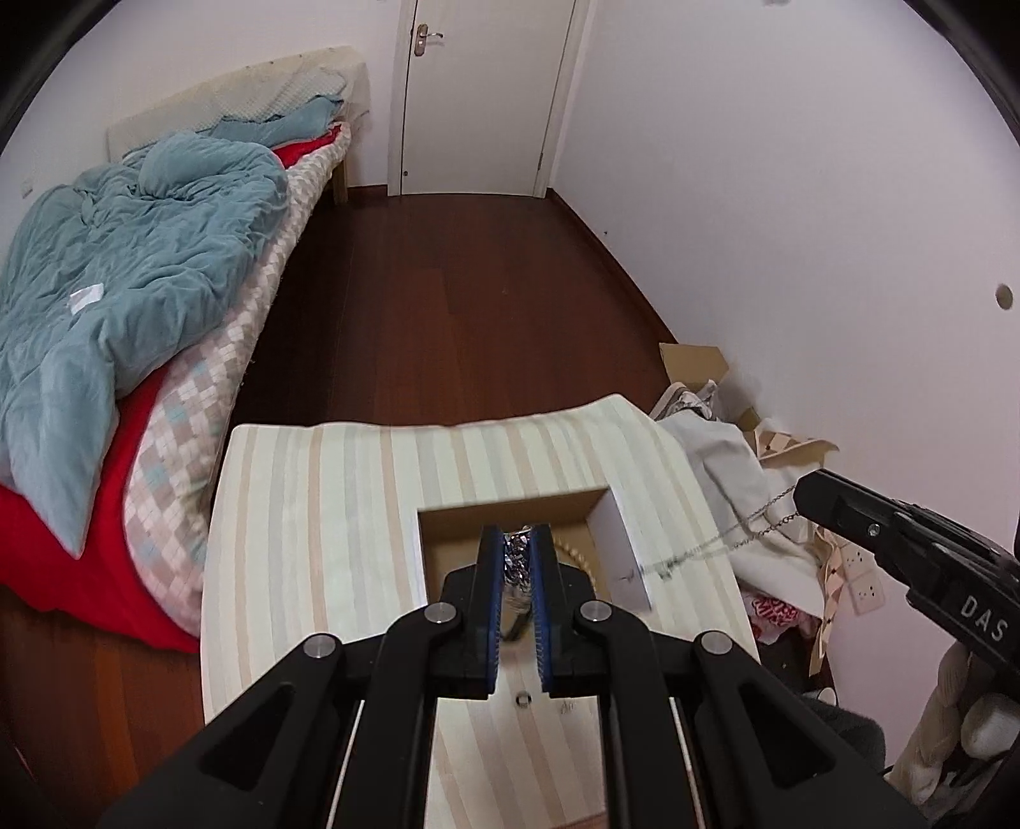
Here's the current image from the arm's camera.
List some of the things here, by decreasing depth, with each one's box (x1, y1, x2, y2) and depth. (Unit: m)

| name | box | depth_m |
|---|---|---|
| cardboard box | [660, 343, 761, 432] | 0.955 |
| white cloth | [658, 411, 825, 618] | 0.723 |
| cardboard box | [418, 488, 651, 613] | 0.387 |
| striped tablecloth | [201, 395, 756, 829] | 0.342 |

